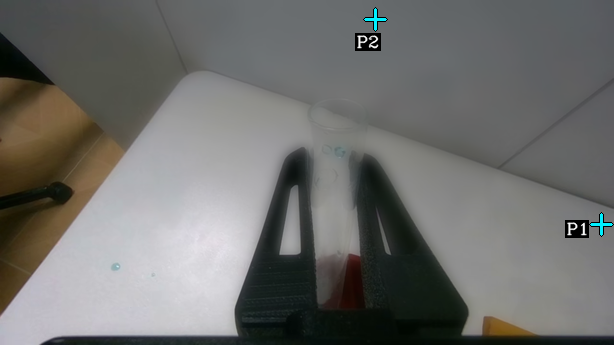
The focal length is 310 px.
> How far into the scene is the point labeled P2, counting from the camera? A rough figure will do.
25 cm
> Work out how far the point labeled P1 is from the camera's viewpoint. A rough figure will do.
32 cm
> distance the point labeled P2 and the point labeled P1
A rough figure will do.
31 cm
